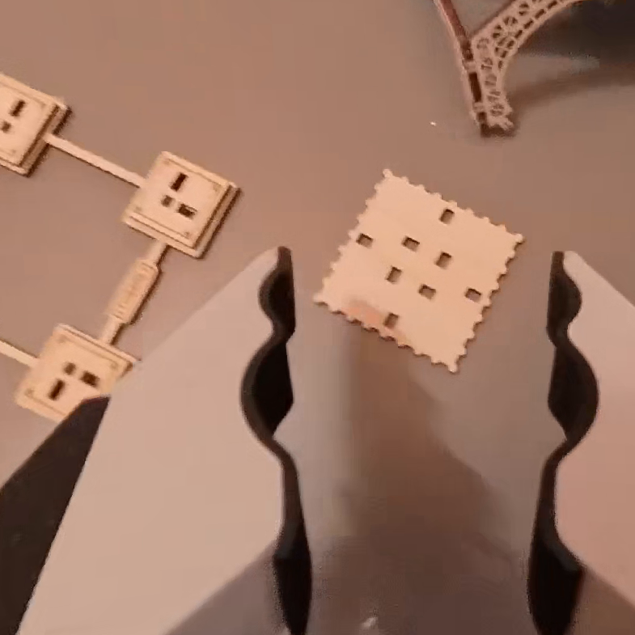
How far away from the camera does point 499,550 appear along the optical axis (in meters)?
0.174

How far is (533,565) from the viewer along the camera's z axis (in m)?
0.076

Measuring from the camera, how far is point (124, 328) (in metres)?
0.203

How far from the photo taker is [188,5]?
22.1 centimetres

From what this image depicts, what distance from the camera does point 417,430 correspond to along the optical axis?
0.184 meters

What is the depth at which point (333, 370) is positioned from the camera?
0.191m
